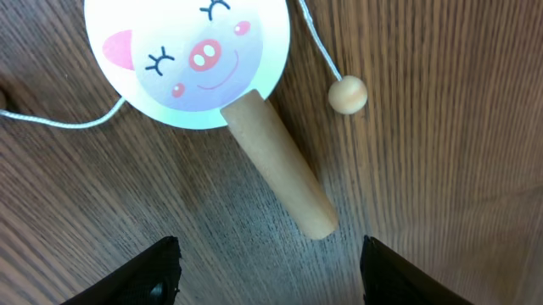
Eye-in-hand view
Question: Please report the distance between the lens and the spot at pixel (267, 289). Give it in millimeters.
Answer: 139 mm

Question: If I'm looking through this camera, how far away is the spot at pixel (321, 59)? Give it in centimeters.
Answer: 9.0 cm

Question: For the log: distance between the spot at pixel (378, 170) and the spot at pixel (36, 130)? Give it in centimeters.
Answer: 12.4 cm

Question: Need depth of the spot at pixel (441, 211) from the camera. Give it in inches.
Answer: 5.4 in

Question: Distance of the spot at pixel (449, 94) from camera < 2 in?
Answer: nope

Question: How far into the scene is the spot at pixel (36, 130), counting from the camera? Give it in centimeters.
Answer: 8.4 cm

